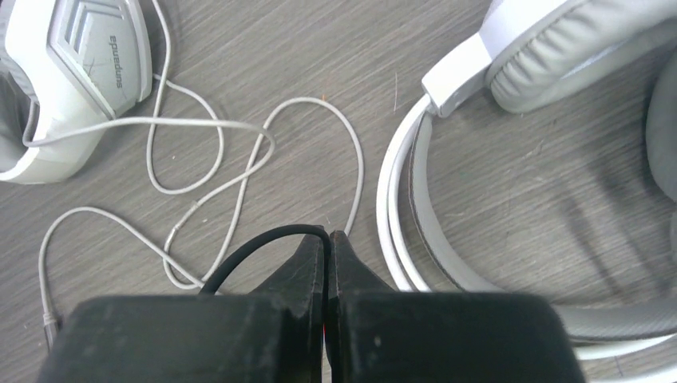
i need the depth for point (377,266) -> 9.3 inches
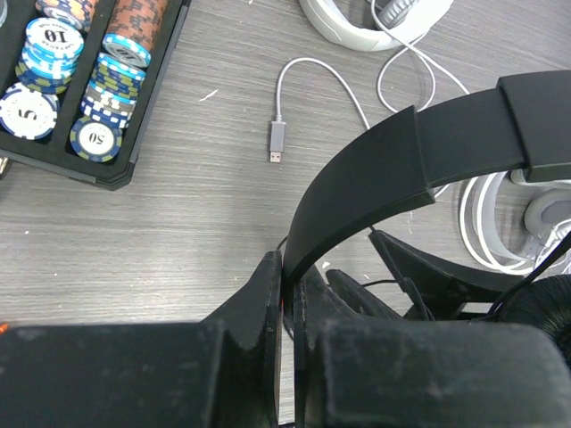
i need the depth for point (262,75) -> 17.6 inches
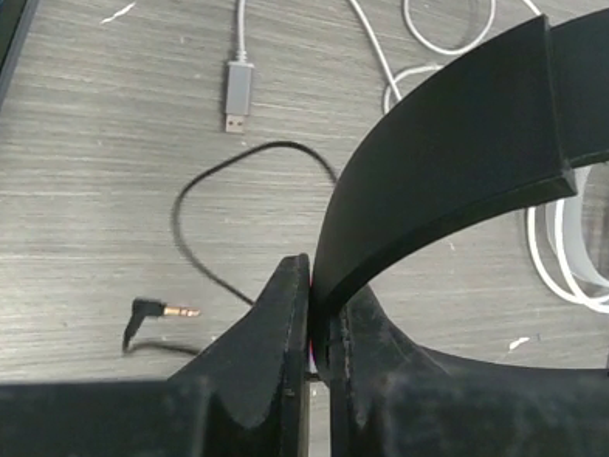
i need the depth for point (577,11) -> 25.4 inches
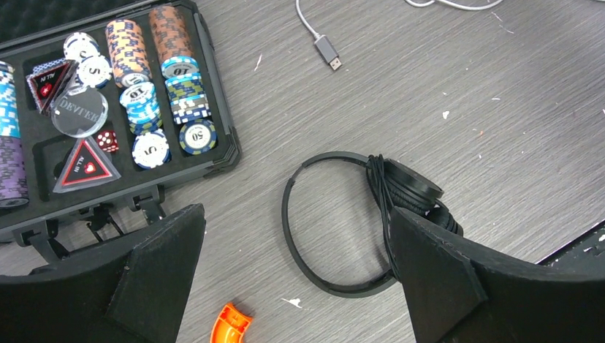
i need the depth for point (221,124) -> 13.2 inches
